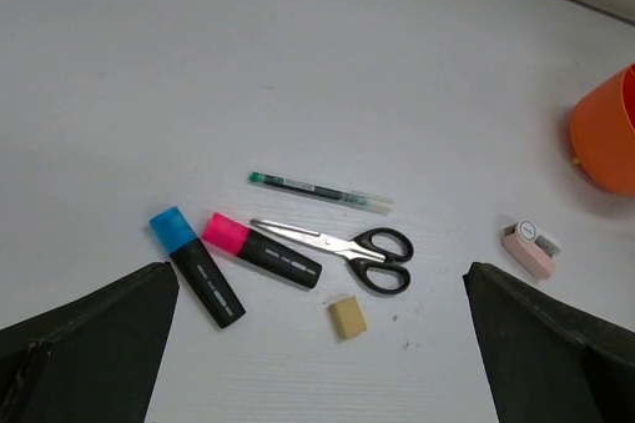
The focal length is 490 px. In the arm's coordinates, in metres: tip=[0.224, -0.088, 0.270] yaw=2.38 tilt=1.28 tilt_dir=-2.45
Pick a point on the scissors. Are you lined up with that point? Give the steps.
Scissors: at (363, 255)
Going straight down, the gripper lands at: (210, 354)
Offset right in the image ≈ 0.130 m
Offset up in the image ≈ 0.092 m
Image right, in the arm's axes = (cos(yaw), sin(yaw)) = (cos(2.38), sin(2.38)) = (-0.724, 0.690)
Image up, in the arm's axes = (-sin(yaw), cos(yaw)) = (-0.690, -0.724)
Move = offset right * image right + offset up * image up = 0.130 * (-0.724, 0.690) + 0.092 * (-0.690, -0.724) = (-0.158, 0.023) m
Goal = tip + move = (0.224, -0.088) + (-0.158, 0.023) = (0.066, -0.065) m
Length of the move = sqrt((-0.158)^2 + 0.023^2) = 0.160 m
Lined up (within 0.02 m)? 0.160 >= 0.02, so no
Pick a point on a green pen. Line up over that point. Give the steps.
Green pen: at (359, 200)
Going straight down, the gripper lands at: (210, 354)
Offset right in the image ≈ 0.129 m
Offset up in the image ≈ 0.148 m
Image right, in the arm's axes = (cos(yaw), sin(yaw)) = (cos(2.38), sin(2.38)) = (-0.724, 0.690)
Image up, in the arm's axes = (-sin(yaw), cos(yaw)) = (-0.690, -0.724)
Move = offset right * image right + offset up * image up = 0.129 * (-0.724, 0.690) + 0.148 * (-0.690, -0.724) = (-0.196, -0.018) m
Goal = tip + move = (0.224, -0.088) + (-0.196, -0.018) = (0.028, -0.106) m
Length of the move = sqrt((-0.196)^2 + (-0.018)^2) = 0.197 m
Already lined up (within 0.02 m)? 0.197 >= 0.02, so no
